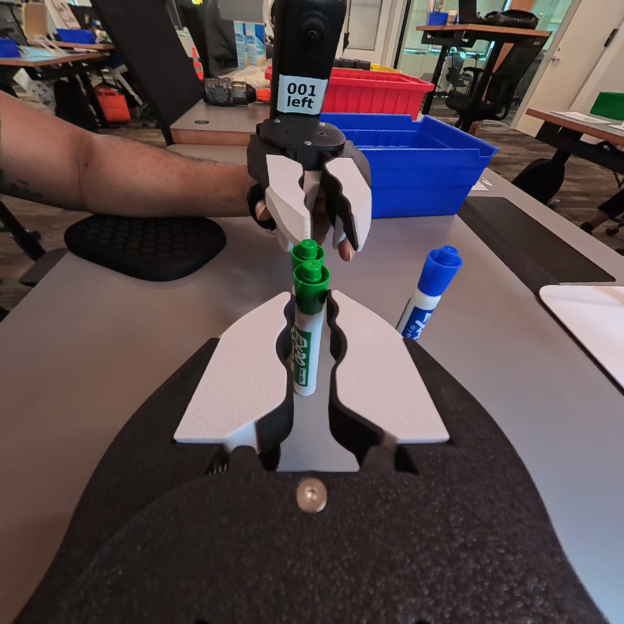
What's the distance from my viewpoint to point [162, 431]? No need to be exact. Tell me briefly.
Point [162, 431] lies at roughly 6 cm from the camera.
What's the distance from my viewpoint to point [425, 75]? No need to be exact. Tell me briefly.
Point [425, 75] lies at roughly 476 cm from the camera.
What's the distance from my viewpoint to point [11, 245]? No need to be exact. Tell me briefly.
Point [11, 245] lies at roughly 156 cm from the camera.
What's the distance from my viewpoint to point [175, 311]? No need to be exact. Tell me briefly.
Point [175, 311] lies at roughly 26 cm from the camera.
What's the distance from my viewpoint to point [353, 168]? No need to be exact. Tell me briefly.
Point [353, 168] lies at roughly 21 cm from the camera.
